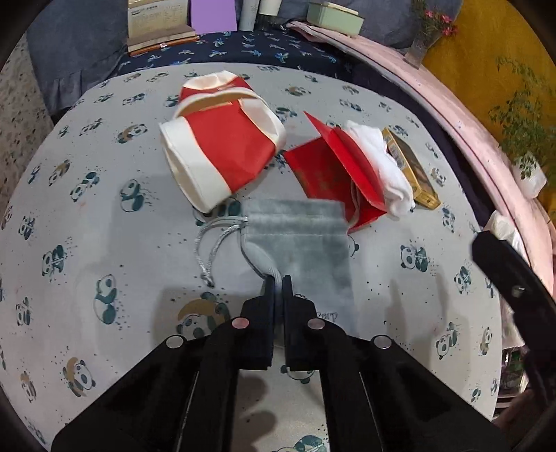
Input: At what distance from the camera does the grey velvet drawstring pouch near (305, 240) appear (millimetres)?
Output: approximately 135 mm
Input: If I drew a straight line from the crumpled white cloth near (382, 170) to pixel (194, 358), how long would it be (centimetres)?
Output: approximately 17.2 cm
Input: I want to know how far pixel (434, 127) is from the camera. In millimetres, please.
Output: approximately 389 mm
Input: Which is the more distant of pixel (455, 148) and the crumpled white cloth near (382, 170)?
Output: pixel (455, 148)
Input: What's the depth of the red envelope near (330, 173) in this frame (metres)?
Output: approximately 0.178 m
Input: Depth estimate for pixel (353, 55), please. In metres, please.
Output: approximately 0.455 m
